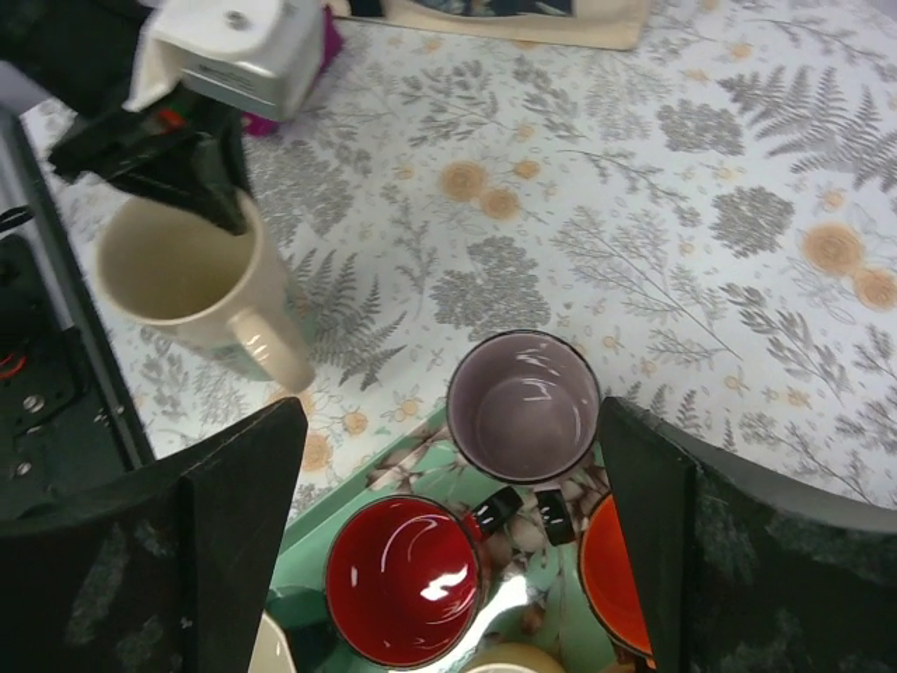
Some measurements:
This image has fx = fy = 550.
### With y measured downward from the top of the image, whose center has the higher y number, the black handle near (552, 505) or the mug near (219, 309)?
The black handle.

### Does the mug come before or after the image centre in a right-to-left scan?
After.

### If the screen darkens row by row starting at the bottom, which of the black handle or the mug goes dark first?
The black handle.

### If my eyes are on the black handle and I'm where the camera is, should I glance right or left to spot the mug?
Left.

